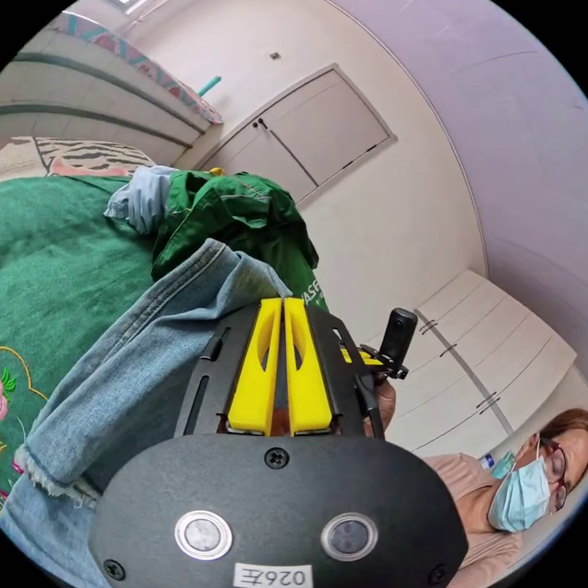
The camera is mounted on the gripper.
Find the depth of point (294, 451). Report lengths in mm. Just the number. 47
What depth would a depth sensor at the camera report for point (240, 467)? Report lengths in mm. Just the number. 42
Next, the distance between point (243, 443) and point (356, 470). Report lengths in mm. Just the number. 33
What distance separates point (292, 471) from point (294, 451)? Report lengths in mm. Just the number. 6
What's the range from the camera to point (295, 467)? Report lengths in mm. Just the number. 43
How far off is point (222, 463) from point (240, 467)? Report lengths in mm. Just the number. 5
